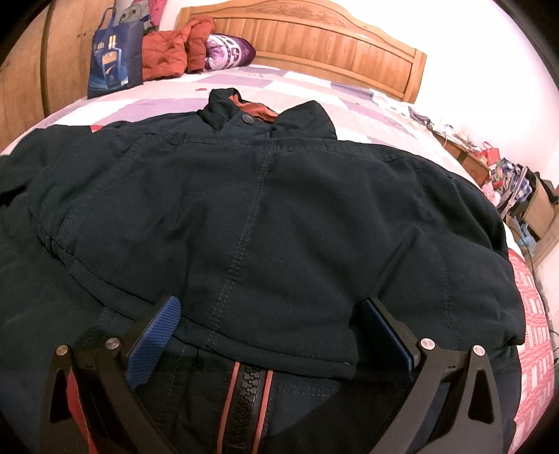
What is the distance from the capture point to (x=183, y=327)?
98 mm

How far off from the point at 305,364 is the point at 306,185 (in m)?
0.110

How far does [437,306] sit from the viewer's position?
0.329 ft

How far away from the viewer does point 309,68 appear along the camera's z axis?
122.1 cm

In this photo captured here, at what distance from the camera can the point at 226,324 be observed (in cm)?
9.9

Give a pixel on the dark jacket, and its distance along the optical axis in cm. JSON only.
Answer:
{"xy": [266, 217], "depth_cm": 13.1}

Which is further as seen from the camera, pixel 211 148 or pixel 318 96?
pixel 318 96

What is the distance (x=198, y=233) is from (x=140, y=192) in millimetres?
75

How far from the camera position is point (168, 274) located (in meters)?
0.113

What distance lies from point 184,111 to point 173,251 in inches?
15.15

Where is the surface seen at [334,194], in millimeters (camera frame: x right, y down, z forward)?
(39, -26, 136)

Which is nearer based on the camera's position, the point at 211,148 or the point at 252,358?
the point at 252,358

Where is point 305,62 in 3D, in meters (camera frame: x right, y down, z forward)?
(0.230, -1.284, 1.191)

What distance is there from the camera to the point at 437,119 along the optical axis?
1191 mm

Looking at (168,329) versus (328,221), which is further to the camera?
(328,221)

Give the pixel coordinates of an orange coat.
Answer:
(171, 49)

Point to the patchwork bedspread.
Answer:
(300, 87)

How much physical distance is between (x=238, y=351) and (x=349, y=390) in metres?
0.058

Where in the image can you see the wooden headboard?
(314, 38)

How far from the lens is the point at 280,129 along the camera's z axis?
0.247 metres

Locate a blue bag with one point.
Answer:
(114,59)

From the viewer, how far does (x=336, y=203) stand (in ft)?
0.439
